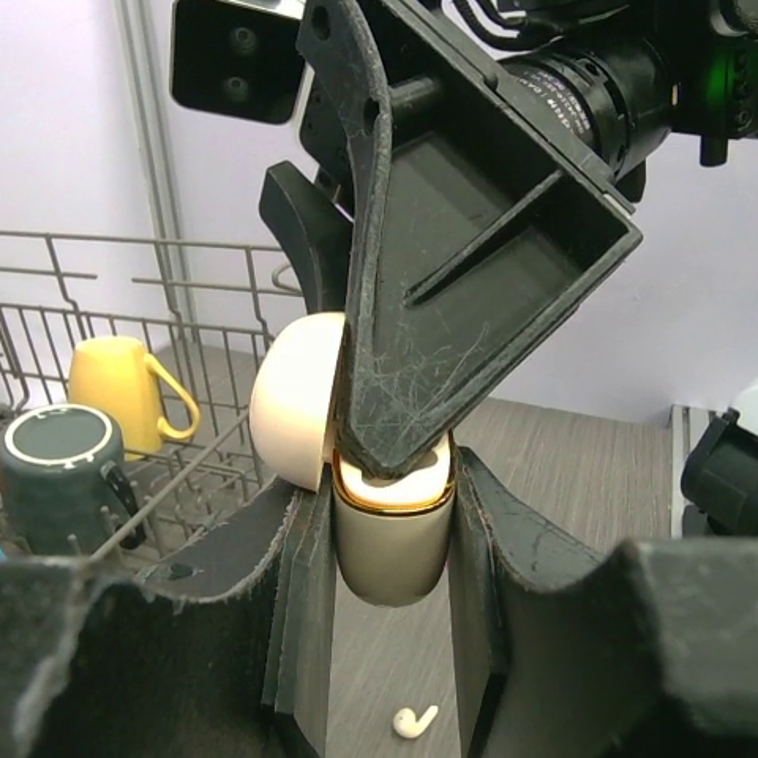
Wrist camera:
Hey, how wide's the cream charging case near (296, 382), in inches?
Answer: 0.5 inches
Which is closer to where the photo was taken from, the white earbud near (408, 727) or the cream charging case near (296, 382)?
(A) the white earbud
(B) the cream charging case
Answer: B
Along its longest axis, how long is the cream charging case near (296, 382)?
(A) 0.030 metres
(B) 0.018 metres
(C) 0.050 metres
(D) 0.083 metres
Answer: A
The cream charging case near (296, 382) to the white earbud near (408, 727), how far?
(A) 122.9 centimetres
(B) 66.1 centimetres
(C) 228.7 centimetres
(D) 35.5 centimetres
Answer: D
